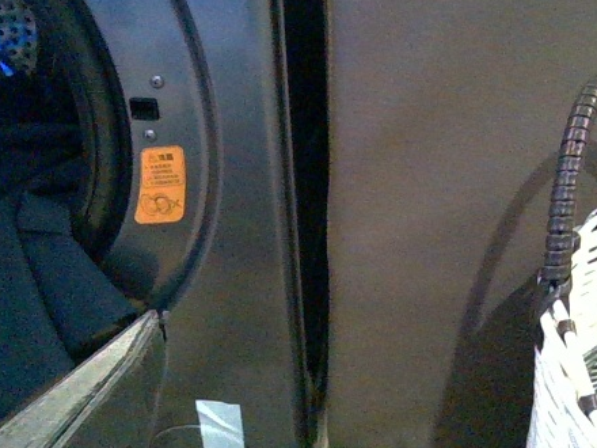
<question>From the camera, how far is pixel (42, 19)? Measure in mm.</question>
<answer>Roughly 339 millimeters from the viewpoint.</answer>
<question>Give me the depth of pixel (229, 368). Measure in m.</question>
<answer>It's about 0.474 meters away.</answer>
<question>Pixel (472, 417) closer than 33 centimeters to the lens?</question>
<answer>No.</answer>
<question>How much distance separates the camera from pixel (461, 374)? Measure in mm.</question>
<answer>Close to 457 millimeters.</answer>
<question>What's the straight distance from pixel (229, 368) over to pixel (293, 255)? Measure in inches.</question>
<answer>Just about 5.1 inches.</answer>
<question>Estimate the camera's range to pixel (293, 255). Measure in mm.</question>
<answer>That's 411 millimeters.</answer>
